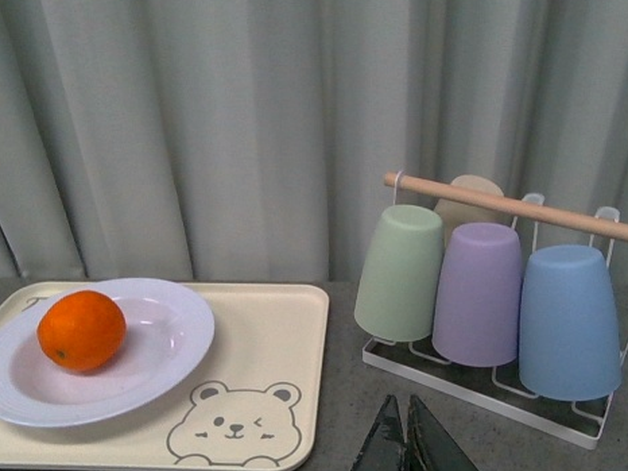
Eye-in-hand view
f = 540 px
Is the breadth of the orange @ (81,329) smaller than 20 centimetres?
Answer:
yes
